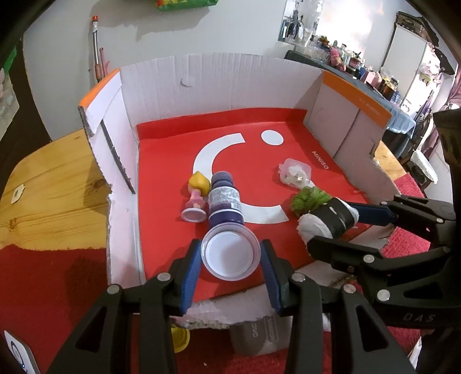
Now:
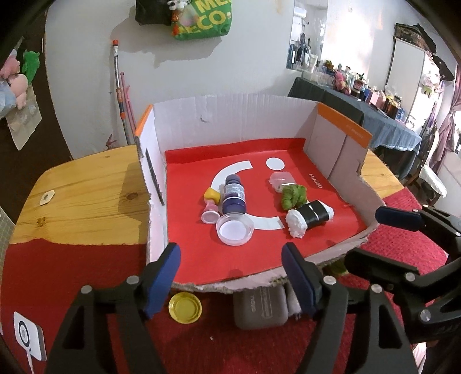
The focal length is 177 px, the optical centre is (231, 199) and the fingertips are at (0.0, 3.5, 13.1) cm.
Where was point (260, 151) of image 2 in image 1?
[254, 122]
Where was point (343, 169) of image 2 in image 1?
[352, 149]
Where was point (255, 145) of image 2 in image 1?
[248, 115]
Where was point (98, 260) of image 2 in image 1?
[65, 268]
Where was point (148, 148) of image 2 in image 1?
[106, 122]
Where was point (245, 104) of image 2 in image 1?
[237, 65]
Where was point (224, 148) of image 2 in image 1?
[210, 118]
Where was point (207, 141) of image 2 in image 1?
[190, 110]
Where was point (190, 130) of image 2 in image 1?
[168, 97]
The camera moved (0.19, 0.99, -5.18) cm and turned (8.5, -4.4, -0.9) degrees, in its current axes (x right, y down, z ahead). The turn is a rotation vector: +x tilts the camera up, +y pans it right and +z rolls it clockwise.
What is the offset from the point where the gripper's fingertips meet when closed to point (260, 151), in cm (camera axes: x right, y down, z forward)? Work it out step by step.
In image 1: (254, 122)
Lens distortion: small
Without the rotation = (254, 122) rotated by (-8.5, 4.4, 0.9) degrees = (267, 151)
Shift in x = 267 - 260 = 7 px, too small to triangulate
Depth by eye ≈ 30.5 cm
Right of the camera ≈ 5.3 cm
Down from the camera ≈ -8.7 cm
From the fingertips = (right, down, depth) - fingertips = (5.3, -8.7, 30.5) - (0.0, 3.5, 13.1) = (5.3, -12.2, 17.4) cm
Would closing now pinch that exact spot? no
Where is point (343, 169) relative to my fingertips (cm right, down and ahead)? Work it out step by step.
In image 1: (352, 149)
Lens distortion: too large to triangulate
Depth by eye ≈ 24.1 cm
Right of the camera ≈ 18.0 cm
Down from the camera ≈ -4.8 cm
From the fingertips = (right, down, depth) - fingertips = (18.0, -4.8, 24.1) - (0.0, 3.5, 13.1) = (18.0, -8.3, 11.0) cm
Would closing now pinch that exact spot? no
